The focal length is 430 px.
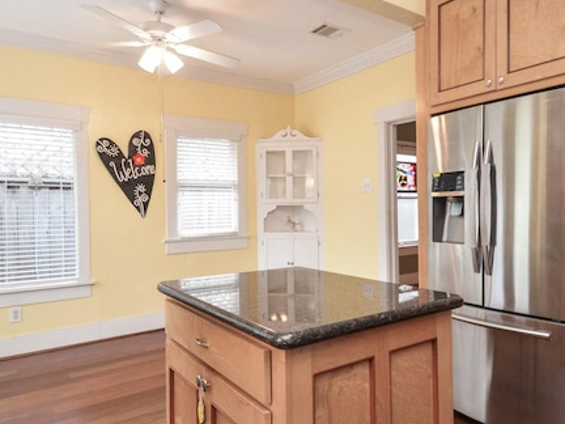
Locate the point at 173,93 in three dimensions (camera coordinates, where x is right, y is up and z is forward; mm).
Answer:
(-1064, 1171, 4379)

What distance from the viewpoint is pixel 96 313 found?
13.2 ft

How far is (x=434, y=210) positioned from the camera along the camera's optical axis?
7.95 feet

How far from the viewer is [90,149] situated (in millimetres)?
3990

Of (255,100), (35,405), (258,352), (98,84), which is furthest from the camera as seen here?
(255,100)

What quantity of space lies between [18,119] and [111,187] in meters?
0.87

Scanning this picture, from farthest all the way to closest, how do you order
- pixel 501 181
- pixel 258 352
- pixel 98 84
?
pixel 98 84, pixel 501 181, pixel 258 352

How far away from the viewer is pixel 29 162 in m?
3.80

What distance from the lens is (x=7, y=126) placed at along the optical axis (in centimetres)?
371

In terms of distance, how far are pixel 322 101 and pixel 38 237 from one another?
2.96 meters

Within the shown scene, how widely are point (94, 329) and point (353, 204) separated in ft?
8.62

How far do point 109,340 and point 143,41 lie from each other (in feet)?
8.56

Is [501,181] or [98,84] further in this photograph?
[98,84]

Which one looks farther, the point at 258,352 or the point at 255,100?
the point at 255,100

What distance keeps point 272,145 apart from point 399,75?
1.56m

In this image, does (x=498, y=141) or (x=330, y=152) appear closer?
(x=498, y=141)

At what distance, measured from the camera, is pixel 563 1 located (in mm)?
1867

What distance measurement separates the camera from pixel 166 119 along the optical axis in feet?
14.2

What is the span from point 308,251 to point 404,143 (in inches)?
93.5

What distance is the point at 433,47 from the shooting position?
8.15 ft

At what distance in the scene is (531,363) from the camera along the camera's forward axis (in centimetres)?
196

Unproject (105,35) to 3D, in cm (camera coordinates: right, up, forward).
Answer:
(-141, 142, 361)

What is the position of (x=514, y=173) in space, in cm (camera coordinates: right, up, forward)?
(114, 19, 201)
